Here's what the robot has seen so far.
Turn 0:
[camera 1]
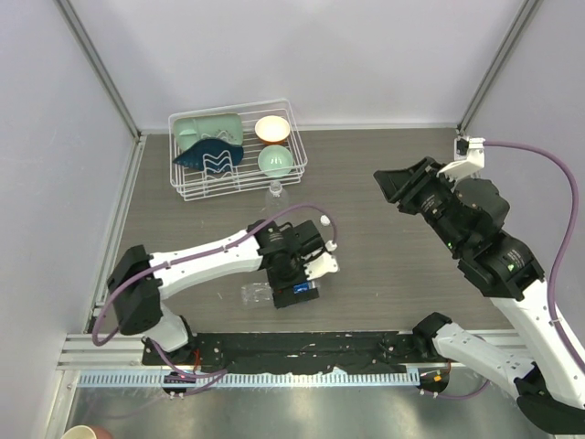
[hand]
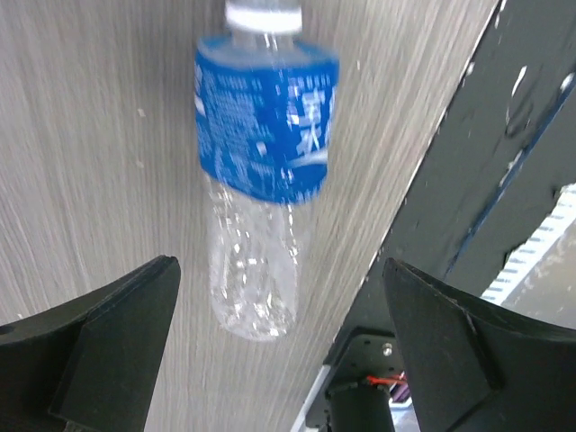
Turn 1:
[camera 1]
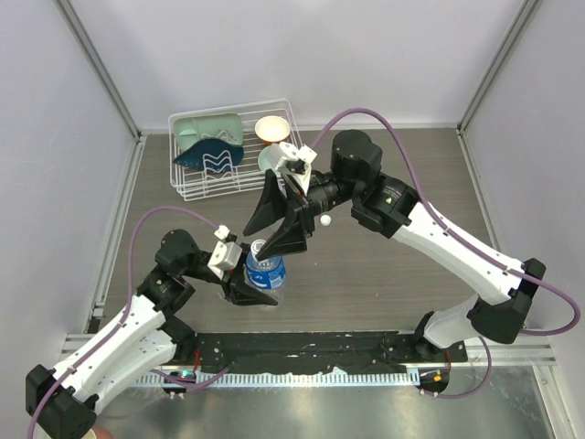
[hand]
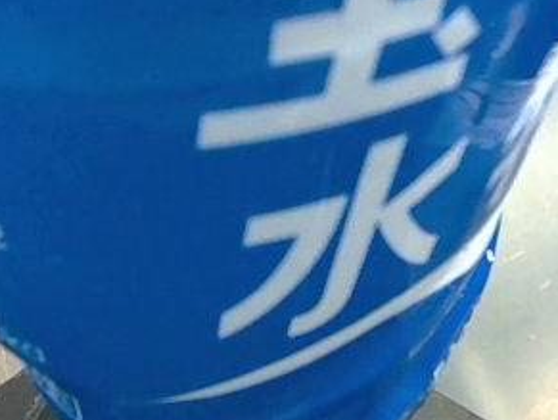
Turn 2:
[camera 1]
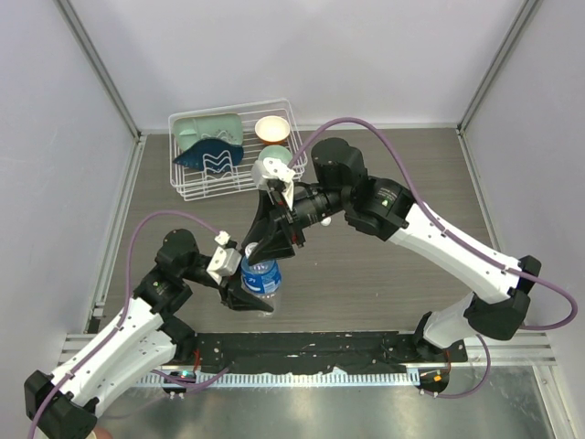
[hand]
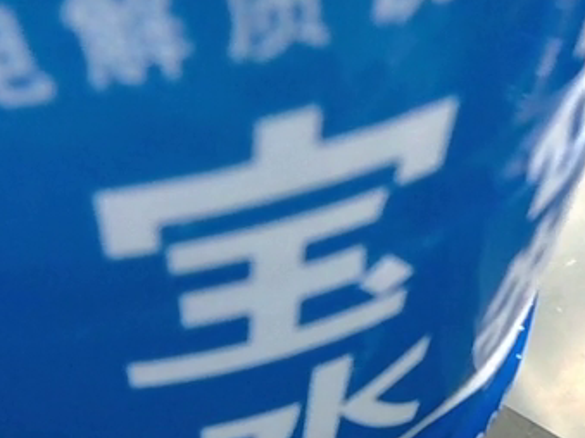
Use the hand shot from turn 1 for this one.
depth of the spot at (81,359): 6.6 centimetres
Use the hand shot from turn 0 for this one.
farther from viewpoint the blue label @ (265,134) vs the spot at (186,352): The spot at (186,352)
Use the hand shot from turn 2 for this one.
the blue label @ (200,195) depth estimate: 4.3 centimetres
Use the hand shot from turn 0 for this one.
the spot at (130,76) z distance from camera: 18.9 centimetres
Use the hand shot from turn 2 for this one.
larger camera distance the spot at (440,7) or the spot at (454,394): The spot at (454,394)
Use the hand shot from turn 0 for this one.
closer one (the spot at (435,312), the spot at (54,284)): The spot at (435,312)
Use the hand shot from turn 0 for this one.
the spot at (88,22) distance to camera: 17.3 centimetres
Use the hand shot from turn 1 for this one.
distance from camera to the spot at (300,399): 7.4 centimetres
